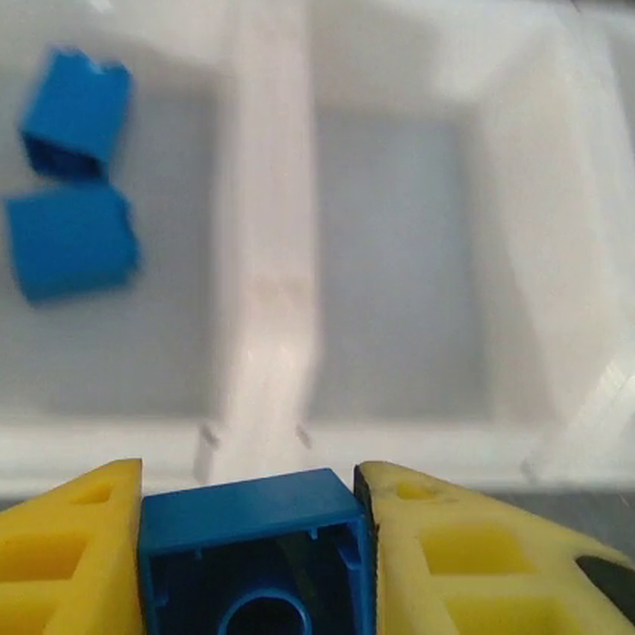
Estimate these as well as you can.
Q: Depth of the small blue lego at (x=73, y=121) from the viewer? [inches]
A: The z-distance from the camera to the small blue lego at (x=73, y=121) is 8.6 in.
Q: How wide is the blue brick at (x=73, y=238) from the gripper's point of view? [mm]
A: A gripper closing on the blue brick at (x=73, y=238) needs an opening of about 41 mm.
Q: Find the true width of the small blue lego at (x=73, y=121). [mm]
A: The small blue lego at (x=73, y=121) is roughly 33 mm across.
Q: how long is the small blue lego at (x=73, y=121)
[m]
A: The longest measurement of the small blue lego at (x=73, y=121) is around 0.048 m.
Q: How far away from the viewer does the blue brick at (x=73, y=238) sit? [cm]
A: The blue brick at (x=73, y=238) sits 20.5 cm from the camera.
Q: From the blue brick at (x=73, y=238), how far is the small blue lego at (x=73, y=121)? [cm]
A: A string stretched from the blue brick at (x=73, y=238) to the small blue lego at (x=73, y=121) would measure 4.6 cm.
